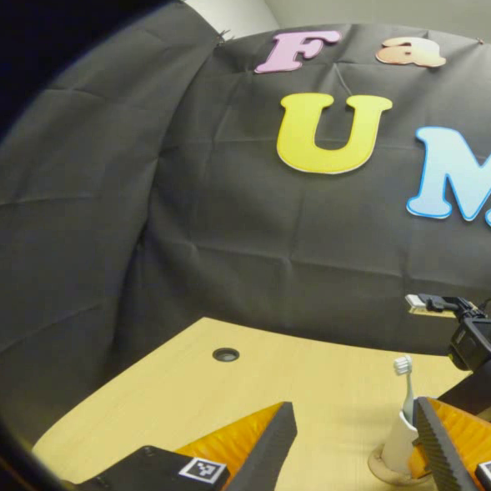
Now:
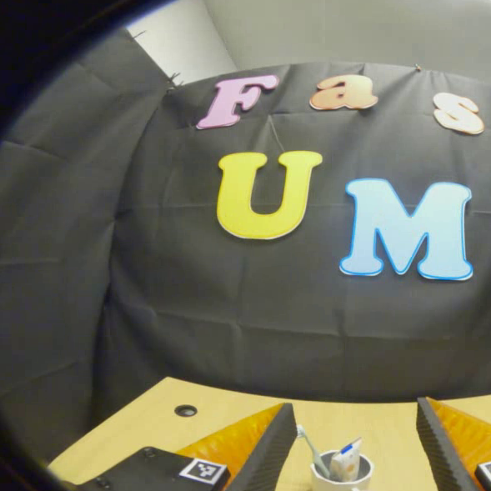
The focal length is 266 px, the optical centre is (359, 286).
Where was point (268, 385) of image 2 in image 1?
[319, 327]
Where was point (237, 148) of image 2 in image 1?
[301, 90]
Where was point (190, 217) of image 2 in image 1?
[246, 150]
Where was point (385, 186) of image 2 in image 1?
[456, 135]
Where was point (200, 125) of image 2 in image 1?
[258, 69]
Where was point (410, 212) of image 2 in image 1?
[480, 162]
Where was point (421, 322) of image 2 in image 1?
[483, 273]
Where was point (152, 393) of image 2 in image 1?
[182, 338]
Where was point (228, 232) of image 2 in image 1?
[288, 165]
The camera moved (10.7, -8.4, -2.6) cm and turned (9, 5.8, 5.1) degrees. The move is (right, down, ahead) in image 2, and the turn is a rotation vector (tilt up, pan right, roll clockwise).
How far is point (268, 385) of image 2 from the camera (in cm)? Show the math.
Same point in image 1: (319, 327)
Lens distortion: too large to triangulate
Depth by eye ≈ 80.3 cm
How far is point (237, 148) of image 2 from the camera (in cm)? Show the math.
Same point in image 1: (301, 90)
Lens distortion: too large to triangulate
Depth by eye ≈ 79.5 cm
